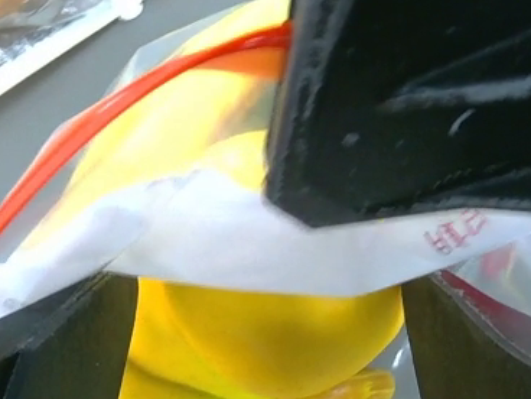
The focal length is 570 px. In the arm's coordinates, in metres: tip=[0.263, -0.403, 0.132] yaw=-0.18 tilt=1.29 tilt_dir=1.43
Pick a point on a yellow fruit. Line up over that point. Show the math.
Yellow fruit: pixel (257, 341)
Spot straight below the gripper: (267, 261)
Offset right in the picture: about -0.002 m
Offset up in the picture: about -0.021 m
Picture right, in the arm's axes = (cos(yaw), sin(yaw)) = (cos(-0.18), sin(-0.18)) = (0.984, -0.179)
Picture up, in the arm's axes = (-sin(yaw), cos(yaw)) = (0.179, 0.984)
Move = offset right * picture right + offset up * picture up = -0.002 * (0.984, -0.179) + (-0.021) * (0.179, 0.984) = (-0.006, -0.020) m
Target = tip + move = (0.263, -0.403) + (-0.006, -0.020) = (0.257, -0.423) m
Distance to move = sqrt((-0.006)^2 + (-0.020)^2) = 0.021 m
Lined up before moving (within 0.02 m)? 0.021 >= 0.02, so no
